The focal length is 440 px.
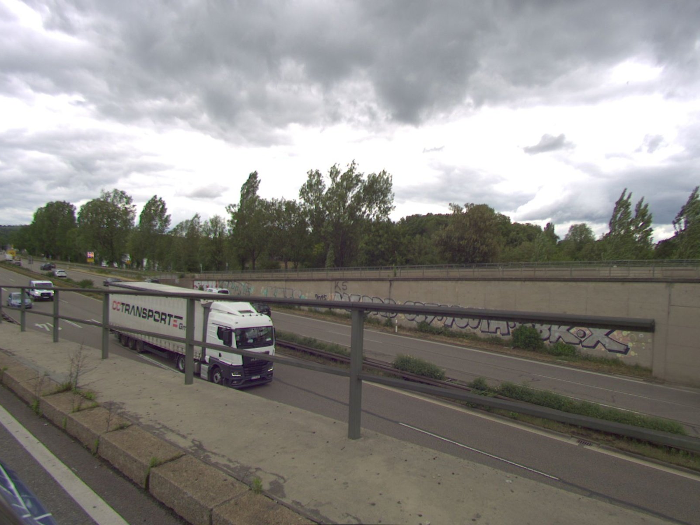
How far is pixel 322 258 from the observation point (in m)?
74.1

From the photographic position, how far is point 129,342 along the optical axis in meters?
28.6

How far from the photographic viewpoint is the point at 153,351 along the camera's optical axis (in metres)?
26.1

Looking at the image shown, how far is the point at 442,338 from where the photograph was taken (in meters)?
36.6

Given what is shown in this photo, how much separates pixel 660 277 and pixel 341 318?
28.0 m

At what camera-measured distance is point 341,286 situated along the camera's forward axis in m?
46.4

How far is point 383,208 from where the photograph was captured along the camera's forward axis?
71.1 meters

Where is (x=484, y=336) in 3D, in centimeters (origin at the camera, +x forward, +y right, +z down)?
(3542, 1094, 583)

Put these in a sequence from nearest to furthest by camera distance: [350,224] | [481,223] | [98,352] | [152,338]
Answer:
[152,338]
[98,352]
[481,223]
[350,224]

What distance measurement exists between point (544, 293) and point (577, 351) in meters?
4.44

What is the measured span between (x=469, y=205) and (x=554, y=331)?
64.6 feet

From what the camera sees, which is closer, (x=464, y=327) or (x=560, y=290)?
(x=560, y=290)

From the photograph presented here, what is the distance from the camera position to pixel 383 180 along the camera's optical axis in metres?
66.5

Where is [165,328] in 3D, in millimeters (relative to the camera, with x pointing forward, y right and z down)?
(24761, -10433, 3625)

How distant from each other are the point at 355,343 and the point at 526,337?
1284 centimetres

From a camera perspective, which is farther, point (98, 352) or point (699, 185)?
point (699, 185)

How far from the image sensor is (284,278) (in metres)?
63.6

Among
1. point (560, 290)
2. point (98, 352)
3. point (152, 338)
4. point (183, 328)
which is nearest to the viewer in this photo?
point (183, 328)

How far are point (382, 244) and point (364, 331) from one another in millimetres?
17113

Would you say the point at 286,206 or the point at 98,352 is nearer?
the point at 98,352

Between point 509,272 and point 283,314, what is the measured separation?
24.4 meters

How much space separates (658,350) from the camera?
2760 centimetres

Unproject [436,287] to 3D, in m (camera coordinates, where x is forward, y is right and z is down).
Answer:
(38.50, 7.63, 2.13)
